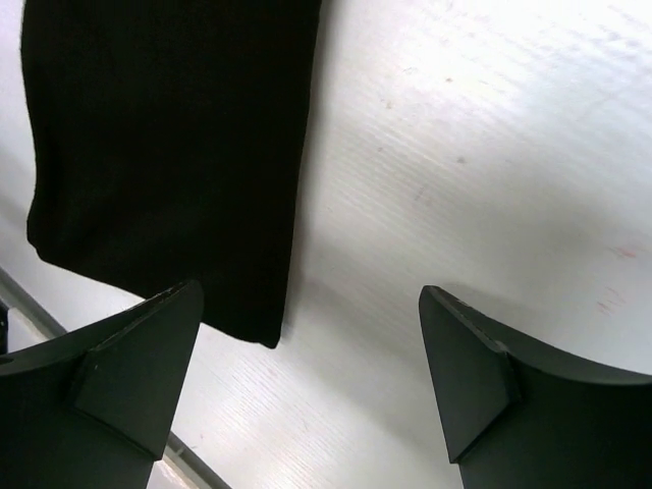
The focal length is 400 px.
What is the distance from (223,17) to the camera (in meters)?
0.174

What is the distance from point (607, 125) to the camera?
0.133m

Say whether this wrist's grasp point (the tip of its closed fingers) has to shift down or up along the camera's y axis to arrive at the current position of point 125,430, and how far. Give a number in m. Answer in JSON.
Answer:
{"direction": "down", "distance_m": 0.026}

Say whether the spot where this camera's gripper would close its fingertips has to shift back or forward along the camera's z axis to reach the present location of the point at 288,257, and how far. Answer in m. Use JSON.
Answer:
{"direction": "forward", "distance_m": 0.057}

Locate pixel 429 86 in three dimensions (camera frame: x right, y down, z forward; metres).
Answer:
(0.040, -0.064, 0.155)

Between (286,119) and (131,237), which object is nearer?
(286,119)

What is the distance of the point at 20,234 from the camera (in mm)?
345

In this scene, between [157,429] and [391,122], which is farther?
[391,122]

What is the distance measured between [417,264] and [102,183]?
202mm

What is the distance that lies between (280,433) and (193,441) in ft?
0.329

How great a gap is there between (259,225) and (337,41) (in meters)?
0.094

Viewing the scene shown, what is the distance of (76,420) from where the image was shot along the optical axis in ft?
0.249

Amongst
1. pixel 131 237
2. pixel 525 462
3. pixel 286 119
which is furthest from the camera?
pixel 131 237

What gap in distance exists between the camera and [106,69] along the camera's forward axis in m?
0.222

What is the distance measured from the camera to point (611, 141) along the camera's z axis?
133 mm

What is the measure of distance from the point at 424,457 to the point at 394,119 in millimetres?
174

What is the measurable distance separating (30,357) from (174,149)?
0.157 meters

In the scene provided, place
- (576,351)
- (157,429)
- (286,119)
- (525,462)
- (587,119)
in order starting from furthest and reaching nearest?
(286,119) → (576,351) → (587,119) → (157,429) → (525,462)

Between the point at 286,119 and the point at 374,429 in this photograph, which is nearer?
the point at 286,119

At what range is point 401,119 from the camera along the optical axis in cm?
16.4

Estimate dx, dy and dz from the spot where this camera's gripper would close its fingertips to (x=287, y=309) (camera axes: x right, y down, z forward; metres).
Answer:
(-0.015, 0.016, 0.076)

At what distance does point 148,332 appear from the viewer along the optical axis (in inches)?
4.15

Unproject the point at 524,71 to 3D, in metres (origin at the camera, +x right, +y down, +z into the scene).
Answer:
(0.070, -0.063, 0.139)

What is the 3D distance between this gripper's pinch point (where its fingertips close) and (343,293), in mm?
57

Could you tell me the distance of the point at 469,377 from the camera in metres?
0.100

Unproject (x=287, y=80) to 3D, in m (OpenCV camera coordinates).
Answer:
(-0.017, -0.074, 0.173)

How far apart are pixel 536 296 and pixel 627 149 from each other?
0.062 metres
